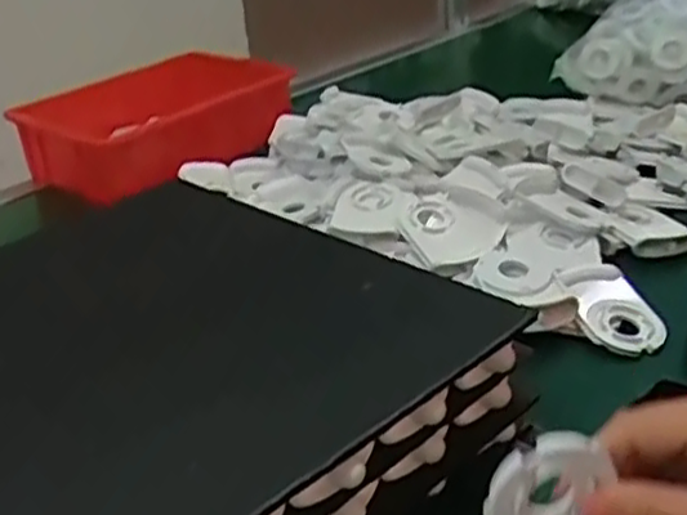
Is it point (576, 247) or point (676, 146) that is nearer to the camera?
point (576, 247)

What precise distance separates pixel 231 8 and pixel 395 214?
1.13 metres

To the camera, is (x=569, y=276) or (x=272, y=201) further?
(x=272, y=201)

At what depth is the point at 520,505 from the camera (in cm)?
35.1

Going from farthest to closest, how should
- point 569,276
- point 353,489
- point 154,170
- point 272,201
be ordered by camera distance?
point 154,170, point 272,201, point 569,276, point 353,489

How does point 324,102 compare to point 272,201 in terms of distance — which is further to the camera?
point 324,102

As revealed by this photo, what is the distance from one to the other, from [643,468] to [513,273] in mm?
305

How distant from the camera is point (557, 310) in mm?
611

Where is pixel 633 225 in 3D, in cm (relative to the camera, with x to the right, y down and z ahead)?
(27.6, -3.0, 81.4)

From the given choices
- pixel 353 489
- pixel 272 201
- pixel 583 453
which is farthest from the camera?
pixel 272 201

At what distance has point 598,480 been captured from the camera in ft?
1.16

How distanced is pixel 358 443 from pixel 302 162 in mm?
586

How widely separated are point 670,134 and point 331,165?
42.5 centimetres

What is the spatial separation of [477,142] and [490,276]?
0.37 m

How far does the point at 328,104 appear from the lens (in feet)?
3.49

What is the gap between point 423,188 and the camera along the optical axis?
778mm

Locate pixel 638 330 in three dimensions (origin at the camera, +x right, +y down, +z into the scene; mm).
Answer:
(212, 52, 614)

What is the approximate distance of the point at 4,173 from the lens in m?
1.55

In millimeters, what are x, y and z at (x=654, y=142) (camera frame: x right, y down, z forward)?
(364, -135, 1003)

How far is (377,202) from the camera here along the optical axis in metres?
0.76

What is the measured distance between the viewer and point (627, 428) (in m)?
0.35

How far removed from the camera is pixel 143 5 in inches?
67.71

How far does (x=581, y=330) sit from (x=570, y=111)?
646 mm
